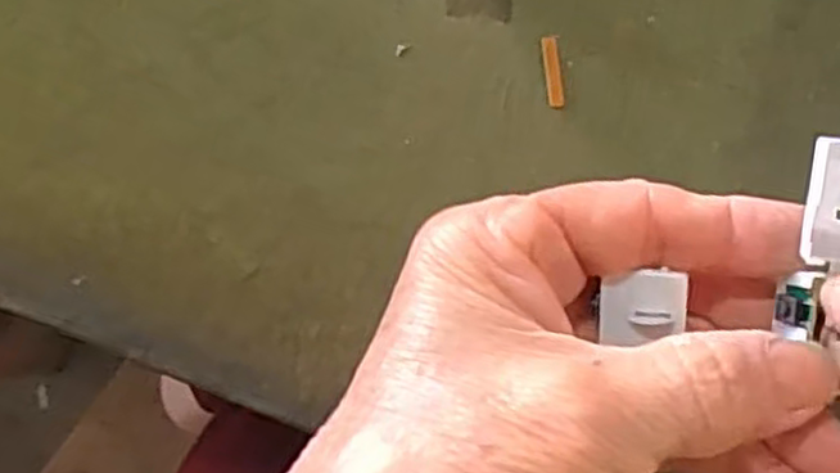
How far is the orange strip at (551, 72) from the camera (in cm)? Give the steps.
Endpoints: (548, 35), (558, 109)
Physical size: about 2.2 cm
Size in pixels = sqrt((558 - 548)^2 + (109 - 35)^2) = 75 px
Focal length: about 900 px
Distance = focal length * physical size / size in pixels = 900 * 2.2 / 75 = 26.4 cm
